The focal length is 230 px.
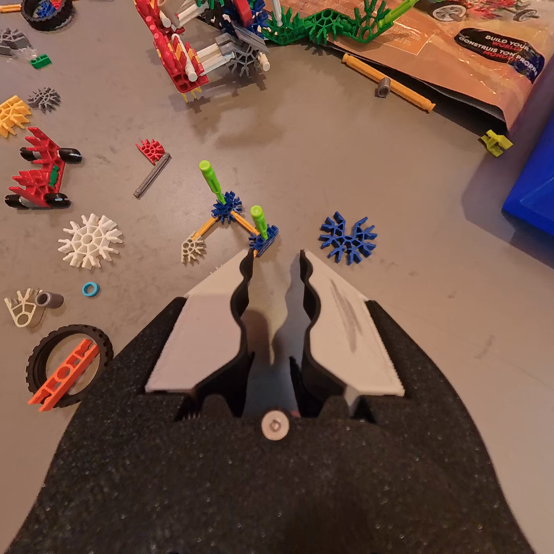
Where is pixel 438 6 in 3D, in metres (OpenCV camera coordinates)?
(0.141, -0.235, 0.202)

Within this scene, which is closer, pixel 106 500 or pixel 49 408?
pixel 106 500

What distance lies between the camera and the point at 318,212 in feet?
0.544

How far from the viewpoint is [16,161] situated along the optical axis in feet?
0.573

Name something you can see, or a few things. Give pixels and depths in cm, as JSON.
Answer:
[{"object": "brown packaging sheet", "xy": [467, 51], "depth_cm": 18.1}]

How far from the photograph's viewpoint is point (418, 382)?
6.5 centimetres

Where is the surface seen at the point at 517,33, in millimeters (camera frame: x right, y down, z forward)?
(193, -195, 186)

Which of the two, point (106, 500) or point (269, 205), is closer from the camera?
point (106, 500)

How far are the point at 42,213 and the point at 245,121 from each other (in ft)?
0.534

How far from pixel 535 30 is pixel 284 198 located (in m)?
0.250

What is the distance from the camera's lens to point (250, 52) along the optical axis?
0.171 metres

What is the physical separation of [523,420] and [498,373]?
2.6 centimetres

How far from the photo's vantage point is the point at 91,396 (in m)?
0.060

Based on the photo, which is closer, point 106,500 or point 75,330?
point 106,500

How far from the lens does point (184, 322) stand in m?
0.083

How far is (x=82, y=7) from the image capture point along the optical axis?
216 millimetres

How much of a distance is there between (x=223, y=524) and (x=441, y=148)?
24.1 centimetres

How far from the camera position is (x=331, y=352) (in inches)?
2.87
